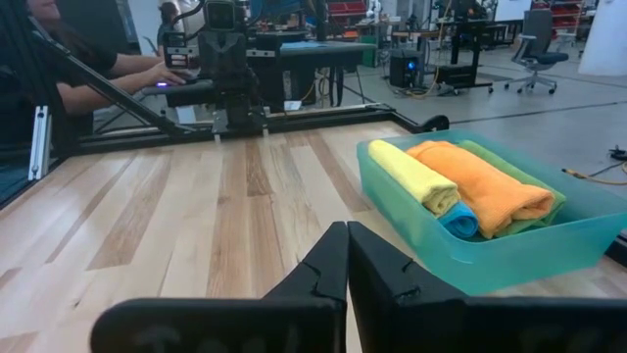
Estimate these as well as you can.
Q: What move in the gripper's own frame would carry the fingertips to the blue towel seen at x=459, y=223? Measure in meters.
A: The TCP reaches the blue towel seen at x=459, y=223 after a tool-frame translation of 0.146 m right, 0.111 m down and 0.208 m forward.
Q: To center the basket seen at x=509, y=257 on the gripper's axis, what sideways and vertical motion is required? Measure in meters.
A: To center the basket seen at x=509, y=257 on the tool axis, the gripper moves 0.160 m right and 0.107 m down.
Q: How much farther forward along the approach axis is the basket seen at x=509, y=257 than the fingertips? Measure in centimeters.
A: 13.9 cm forward.
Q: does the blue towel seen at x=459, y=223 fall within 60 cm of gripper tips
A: yes
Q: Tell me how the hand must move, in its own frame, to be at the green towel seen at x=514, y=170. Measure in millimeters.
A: Go 237 mm right, 73 mm down and 275 mm forward.
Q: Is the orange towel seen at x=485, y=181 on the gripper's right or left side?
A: My answer: right.
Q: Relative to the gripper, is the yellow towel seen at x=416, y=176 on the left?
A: no
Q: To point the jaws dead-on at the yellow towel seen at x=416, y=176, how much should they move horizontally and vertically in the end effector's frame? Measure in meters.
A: Move 0.104 m right and 0.070 m down.
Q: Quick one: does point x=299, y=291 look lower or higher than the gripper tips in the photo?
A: In the photo, point x=299, y=291 appears lower than the gripper tips.
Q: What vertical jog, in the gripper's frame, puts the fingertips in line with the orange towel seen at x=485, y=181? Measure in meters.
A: You'd move 0.078 m down.
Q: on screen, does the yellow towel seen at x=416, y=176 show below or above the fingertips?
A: The yellow towel seen at x=416, y=176 appears above the fingertips in the photo.
